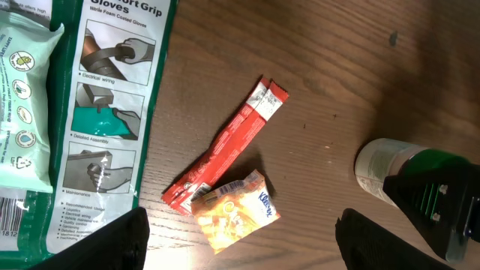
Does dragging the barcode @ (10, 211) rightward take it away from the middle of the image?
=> No
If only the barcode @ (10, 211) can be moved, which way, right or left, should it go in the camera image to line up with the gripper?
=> Right
